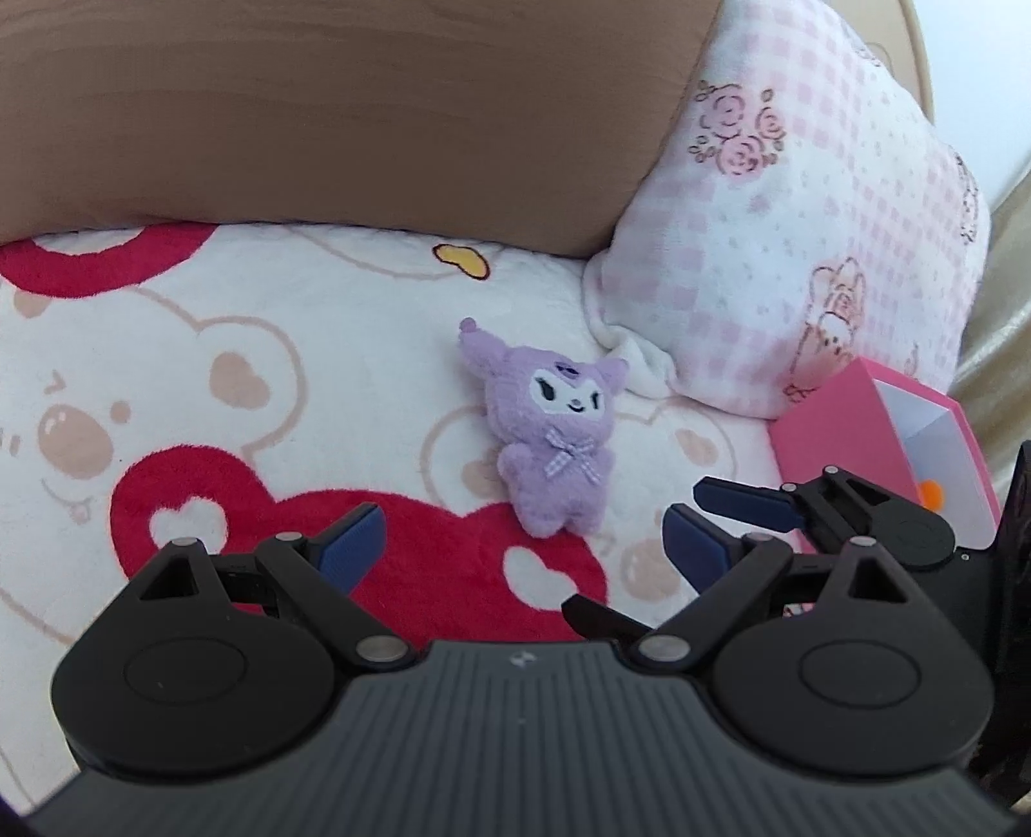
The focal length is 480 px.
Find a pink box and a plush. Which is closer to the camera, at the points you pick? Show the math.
Pink box: pixel (871, 422), depth ≈ 27.2 cm
Plush: pixel (549, 405), depth ≈ 23.9 cm
Depths: 23.9 < 27.2
Answer: plush
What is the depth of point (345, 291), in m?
0.264
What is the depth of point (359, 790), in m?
0.034
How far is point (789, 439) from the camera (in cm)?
34.5
